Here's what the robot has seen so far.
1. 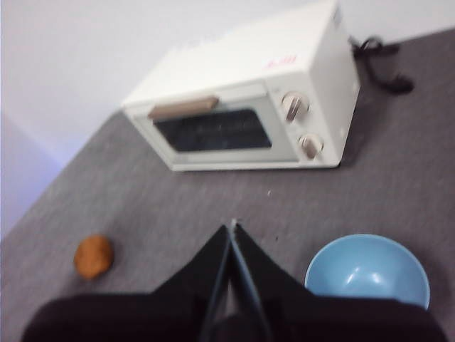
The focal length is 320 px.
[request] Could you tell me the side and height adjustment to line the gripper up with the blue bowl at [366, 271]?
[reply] Right by 158 mm, down by 177 mm
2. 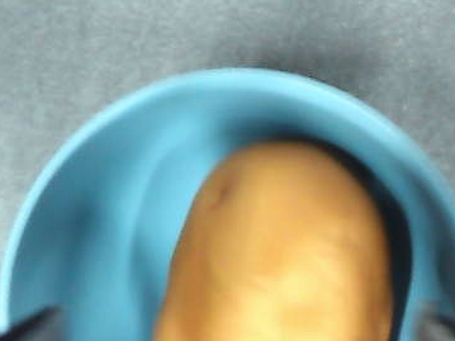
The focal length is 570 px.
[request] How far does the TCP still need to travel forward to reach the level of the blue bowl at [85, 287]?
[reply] 41 mm
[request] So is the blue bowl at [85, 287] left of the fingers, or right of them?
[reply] Left
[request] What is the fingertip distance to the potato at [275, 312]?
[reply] 7 mm
